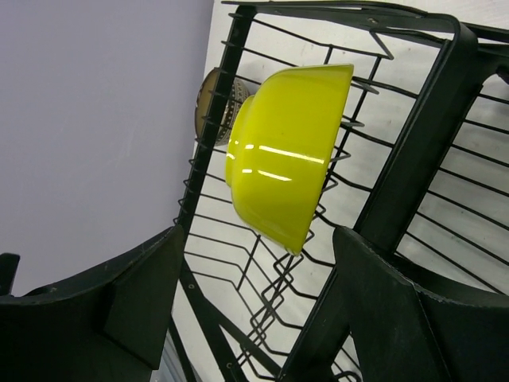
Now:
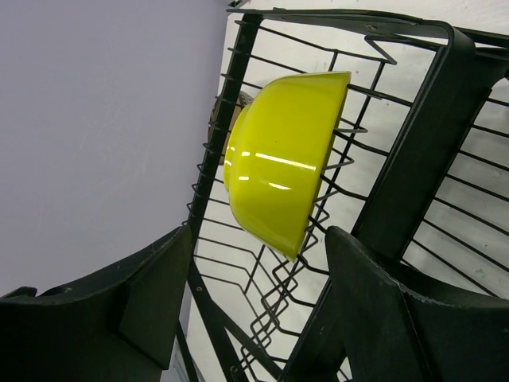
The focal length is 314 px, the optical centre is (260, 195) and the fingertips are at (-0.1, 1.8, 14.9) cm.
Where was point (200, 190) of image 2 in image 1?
[192, 186]
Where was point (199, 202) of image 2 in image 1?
[190, 198]
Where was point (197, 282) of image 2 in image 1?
[189, 280]
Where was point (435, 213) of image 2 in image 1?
[428, 206]
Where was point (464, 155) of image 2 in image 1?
[456, 149]
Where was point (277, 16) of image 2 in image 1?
[273, 8]
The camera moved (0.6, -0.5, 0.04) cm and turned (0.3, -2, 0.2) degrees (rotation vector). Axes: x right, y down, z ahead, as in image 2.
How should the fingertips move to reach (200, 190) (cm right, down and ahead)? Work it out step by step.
Match in image 1: (192, 186)
Lens distortion: small
Corrected for the turn = (192, 186) rotated by (-0.3, 2, -0.2) degrees = (203, 188)
Shift in x = 203 - 200 = 3 px, too small to triangulate
Estimated depth: about 31.6 cm
Right of the camera = (x - centre x) * depth / focal length = (200 - 260) * 31.6 / 314 = -6.0 cm
Down from the camera = (y - centre y) * depth / focal length = (190 - 195) * 31.6 / 314 = -0.5 cm
From the fingertips = (right, down, depth) - fingertips = (-6.0, -0.5, 31.6) - (-0.1, 1.8, 14.9) = (-5.9, -2.3, 16.7) cm
Is that point where the fingertips would close? no
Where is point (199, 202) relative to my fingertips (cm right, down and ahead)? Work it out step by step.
Match in image 1: (190, 198)
Lens distortion: small
Corrected for the turn = (190, 198) rotated by (-0.3, 2, -0.2) degrees = (201, 200)
Shift in x = 201 - 199 = 2 px, too small to triangulate
Estimated depth: about 31.9 cm
Right of the camera = (x - centre x) * depth / focal length = (199 - 260) * 31.9 / 314 = -6.2 cm
Down from the camera = (y - centre y) * depth / focal length = (202 - 195) * 31.9 / 314 = 0.7 cm
From the fingertips = (right, down, depth) - fingertips = (-6.2, 0.7, 31.9) - (-0.1, 1.8, 14.9) = (-6.1, -1.1, 17.0) cm
Is that point where the fingertips would close? no
